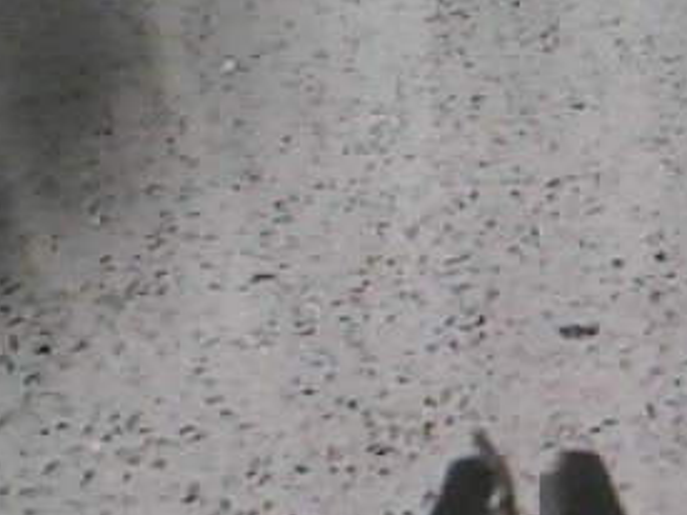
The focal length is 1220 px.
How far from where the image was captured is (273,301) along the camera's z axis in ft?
0.666

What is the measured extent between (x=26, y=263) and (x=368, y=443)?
7.7cm

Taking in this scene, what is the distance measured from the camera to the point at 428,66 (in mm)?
256

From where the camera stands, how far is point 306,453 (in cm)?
17.6

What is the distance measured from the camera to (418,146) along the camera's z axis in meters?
0.233

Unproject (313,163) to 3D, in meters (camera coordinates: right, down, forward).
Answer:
(-0.006, -0.018, 0.233)

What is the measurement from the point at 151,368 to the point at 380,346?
35 mm

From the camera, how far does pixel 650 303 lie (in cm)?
19.0

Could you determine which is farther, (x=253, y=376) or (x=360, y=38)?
(x=360, y=38)

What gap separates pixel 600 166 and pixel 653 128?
16 mm

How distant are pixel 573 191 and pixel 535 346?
41 mm

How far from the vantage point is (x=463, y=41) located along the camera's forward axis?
26.2cm

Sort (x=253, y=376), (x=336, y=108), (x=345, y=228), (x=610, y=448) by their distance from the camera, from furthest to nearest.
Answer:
(x=336, y=108), (x=345, y=228), (x=253, y=376), (x=610, y=448)

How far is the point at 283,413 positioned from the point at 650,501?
0.055m

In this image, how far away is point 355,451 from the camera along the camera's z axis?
175 millimetres

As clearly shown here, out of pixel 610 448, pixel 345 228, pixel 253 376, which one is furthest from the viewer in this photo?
pixel 345 228

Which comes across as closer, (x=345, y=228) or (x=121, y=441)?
(x=121, y=441)

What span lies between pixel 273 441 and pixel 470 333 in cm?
3.5

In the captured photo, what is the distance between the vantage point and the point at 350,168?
0.757ft

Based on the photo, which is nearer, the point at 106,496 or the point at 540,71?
the point at 106,496

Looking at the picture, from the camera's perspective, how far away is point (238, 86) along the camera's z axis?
25.8cm

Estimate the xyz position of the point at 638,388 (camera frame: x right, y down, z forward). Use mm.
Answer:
(43, 19, 176)

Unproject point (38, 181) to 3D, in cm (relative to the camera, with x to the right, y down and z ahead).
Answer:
(-5.6, -1.4, 23.9)
